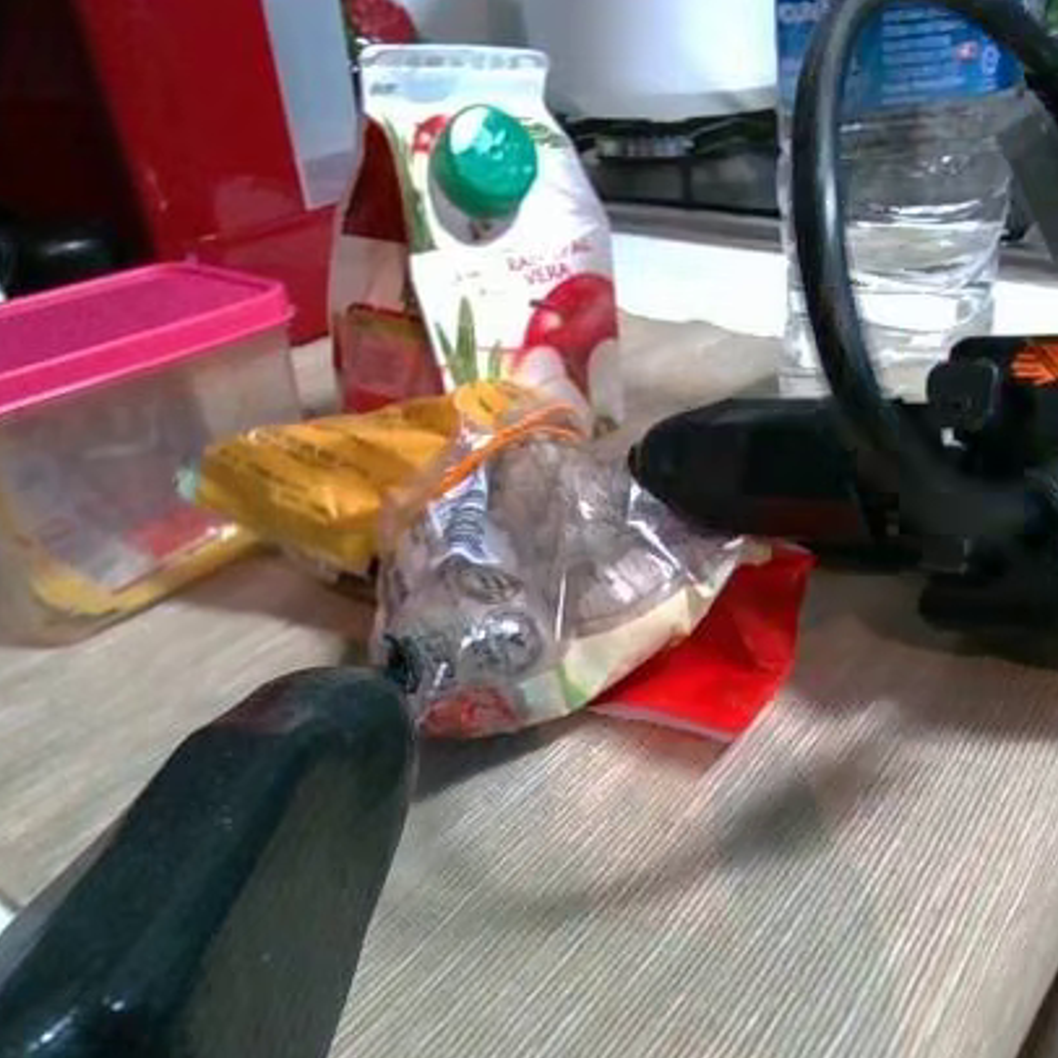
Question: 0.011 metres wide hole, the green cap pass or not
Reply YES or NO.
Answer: NO

